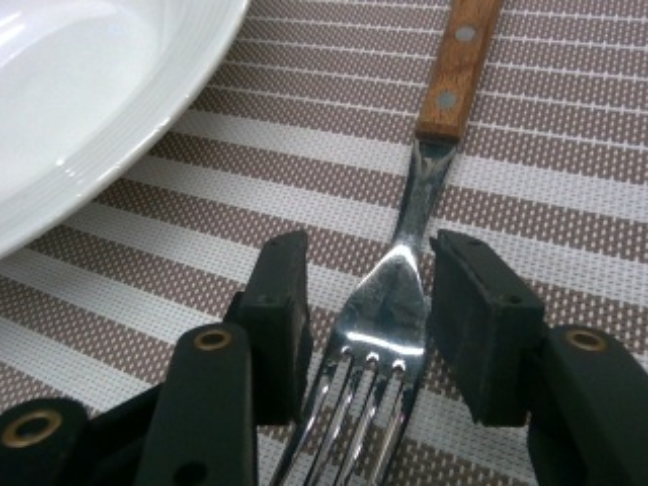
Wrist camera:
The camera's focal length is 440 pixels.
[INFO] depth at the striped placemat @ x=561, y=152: 12.2cm
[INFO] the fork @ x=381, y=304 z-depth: 9.5cm
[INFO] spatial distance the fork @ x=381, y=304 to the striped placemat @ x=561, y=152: 7.2cm
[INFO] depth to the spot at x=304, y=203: 13.3cm
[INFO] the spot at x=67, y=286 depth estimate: 13.9cm
